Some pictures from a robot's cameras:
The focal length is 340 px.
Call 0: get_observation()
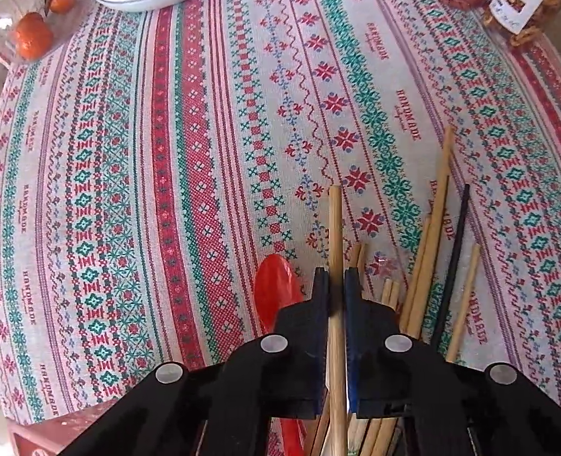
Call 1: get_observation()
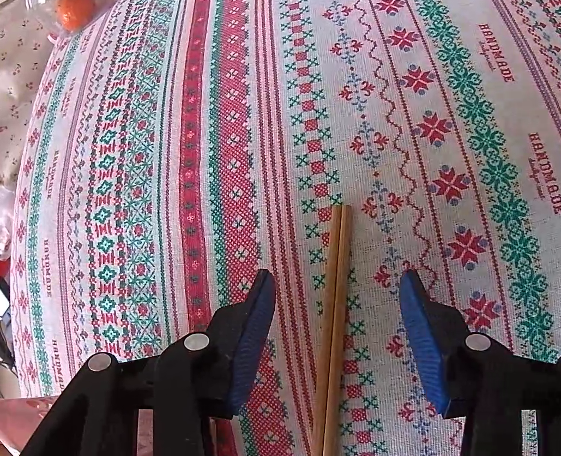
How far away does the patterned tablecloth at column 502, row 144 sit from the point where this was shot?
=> 0.122 meters
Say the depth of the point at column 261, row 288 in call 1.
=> 0.109 meters
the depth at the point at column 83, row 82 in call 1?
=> 0.228 meters
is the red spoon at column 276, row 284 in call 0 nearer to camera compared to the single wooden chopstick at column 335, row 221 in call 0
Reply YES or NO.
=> NO
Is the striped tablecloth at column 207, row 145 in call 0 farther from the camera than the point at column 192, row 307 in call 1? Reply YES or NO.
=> YES
